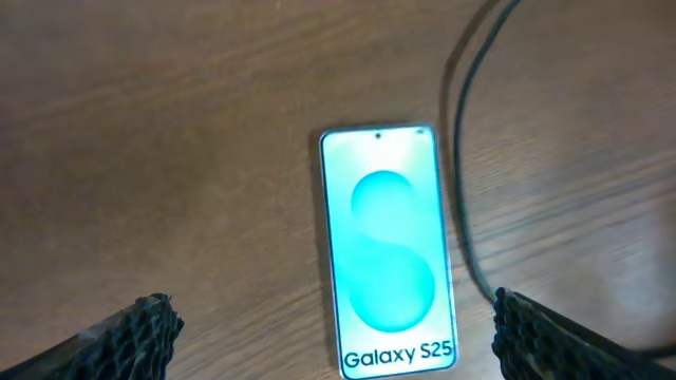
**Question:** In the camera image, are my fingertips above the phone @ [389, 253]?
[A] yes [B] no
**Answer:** [B]

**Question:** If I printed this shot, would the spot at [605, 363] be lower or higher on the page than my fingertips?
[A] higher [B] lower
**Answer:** [B]

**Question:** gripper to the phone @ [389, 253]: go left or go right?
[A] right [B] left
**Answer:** [A]

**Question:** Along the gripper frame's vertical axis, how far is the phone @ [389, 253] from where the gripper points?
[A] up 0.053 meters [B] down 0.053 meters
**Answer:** [B]

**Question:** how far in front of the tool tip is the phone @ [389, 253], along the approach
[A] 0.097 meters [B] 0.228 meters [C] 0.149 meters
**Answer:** [A]

